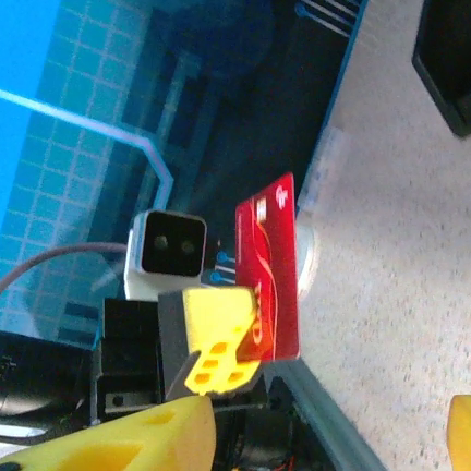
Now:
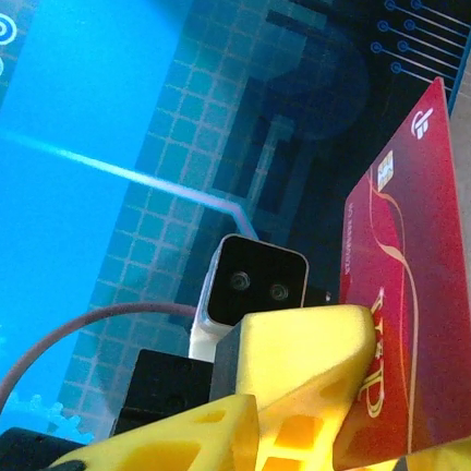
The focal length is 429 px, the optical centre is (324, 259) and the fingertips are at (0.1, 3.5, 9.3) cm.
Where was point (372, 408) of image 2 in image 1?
[256, 339]
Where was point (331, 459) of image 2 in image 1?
[235, 357]
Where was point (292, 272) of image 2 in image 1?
[196, 233]
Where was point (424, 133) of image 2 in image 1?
[282, 205]
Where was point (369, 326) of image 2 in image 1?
[253, 301]
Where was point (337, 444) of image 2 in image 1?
[238, 350]
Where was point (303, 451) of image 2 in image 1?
[220, 354]
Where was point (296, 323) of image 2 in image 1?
[215, 298]
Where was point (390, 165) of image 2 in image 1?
[264, 209]
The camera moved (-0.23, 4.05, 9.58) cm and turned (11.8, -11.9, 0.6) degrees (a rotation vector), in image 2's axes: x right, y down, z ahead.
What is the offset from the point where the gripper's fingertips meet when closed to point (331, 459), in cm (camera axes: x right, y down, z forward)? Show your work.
In image 1: (235, 357)
Lens distortion: small
With the camera's turn undone = (235, 357) rotated by (-11.8, 11.9, -0.6) degrees = (324, 453)
Disparity in x = 324 - 331 = -7 px, too small to triangulate
Estimated depth ≈ 10.1 cm
Right of the camera = (x - centre x) · depth / focal length = (331 - 324) · 10.1 / 429 = 0.2 cm
Down from the camera = (y - centre y) · depth / focal length = (459 - 259) · 10.1 / 429 = 4.7 cm
Offset = (right, down, depth) - fingertips = (0.2, 4.7, 10.1) - (0.1, 3.5, 9.3) = (0.1, 1.2, 0.8) cm
Is that point where the fingertips would close? maybe
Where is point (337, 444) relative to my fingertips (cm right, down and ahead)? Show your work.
In image 1: (238, 350)
Lens distortion: small, but the point shifts too little to triangulate reliably
Estimated depth ≈ 10.0 cm
Right of the camera = (x - centre x) · depth / focal length = (337 - 324) · 10.0 / 429 = 0.3 cm
Down from the camera = (y - centre y) · depth / focal length = (444 - 259) · 10.0 / 429 = 4.3 cm
Offset = (right, down, depth) - fingertips = (0.3, 4.3, 10.0) - (0.1, 3.5, 9.3) = (0.2, 0.8, 0.7) cm
Is that point where the fingertips would close? maybe
